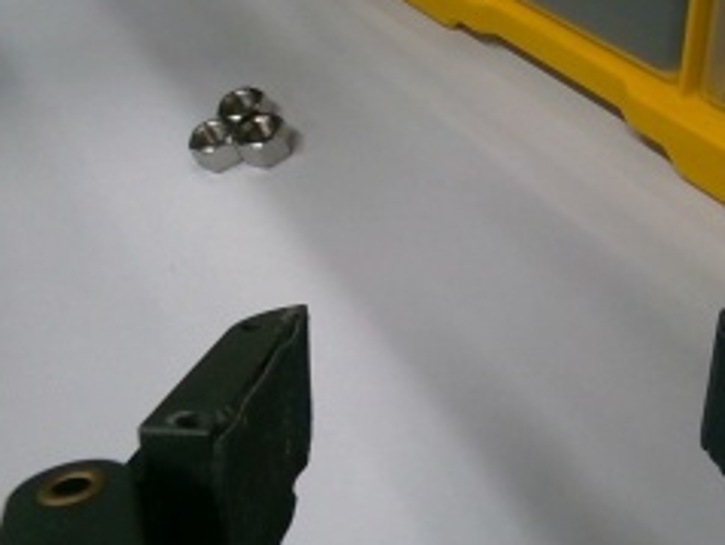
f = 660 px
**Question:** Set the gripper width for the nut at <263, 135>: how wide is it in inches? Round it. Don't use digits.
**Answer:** One inch.

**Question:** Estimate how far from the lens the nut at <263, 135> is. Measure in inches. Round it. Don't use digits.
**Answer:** Eleven inches.

